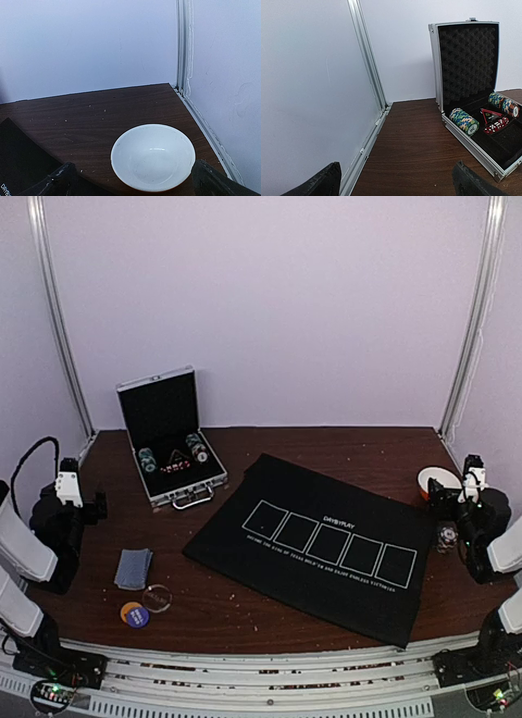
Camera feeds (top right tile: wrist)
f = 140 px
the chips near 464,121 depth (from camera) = 265mm.
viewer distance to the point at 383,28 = 420mm.
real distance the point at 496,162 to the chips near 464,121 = 113mm.
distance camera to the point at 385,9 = 385mm.
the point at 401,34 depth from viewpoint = 416mm.
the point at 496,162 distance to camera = 172mm.
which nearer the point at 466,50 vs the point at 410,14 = The point at 466,50.
